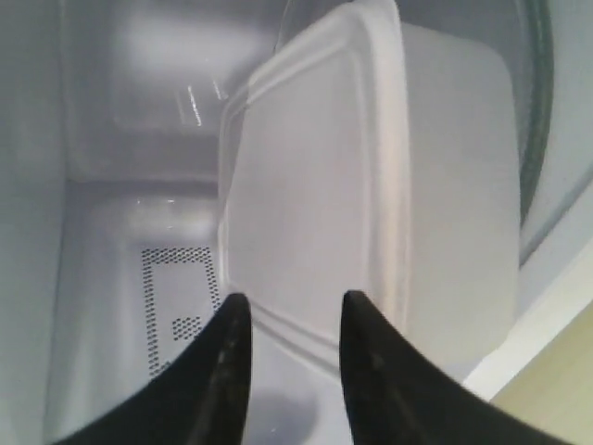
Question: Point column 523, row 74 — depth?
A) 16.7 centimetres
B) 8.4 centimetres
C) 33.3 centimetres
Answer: A

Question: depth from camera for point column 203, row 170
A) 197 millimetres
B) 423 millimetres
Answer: B

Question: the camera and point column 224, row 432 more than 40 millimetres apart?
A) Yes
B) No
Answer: A

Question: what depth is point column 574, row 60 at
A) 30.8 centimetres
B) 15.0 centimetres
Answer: B

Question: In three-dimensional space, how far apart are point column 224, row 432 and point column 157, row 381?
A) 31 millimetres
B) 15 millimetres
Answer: B

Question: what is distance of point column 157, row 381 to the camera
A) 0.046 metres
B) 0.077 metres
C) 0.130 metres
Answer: B

